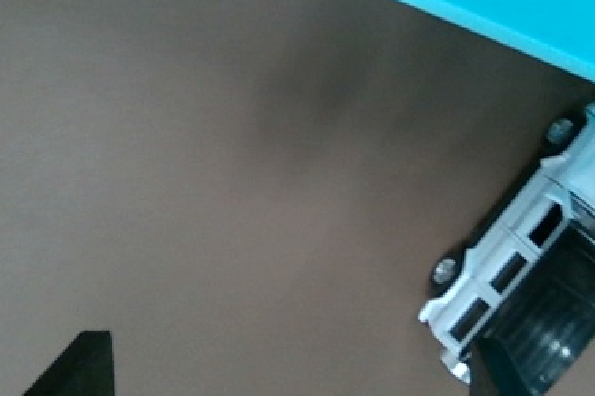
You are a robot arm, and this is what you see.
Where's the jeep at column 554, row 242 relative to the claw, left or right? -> right
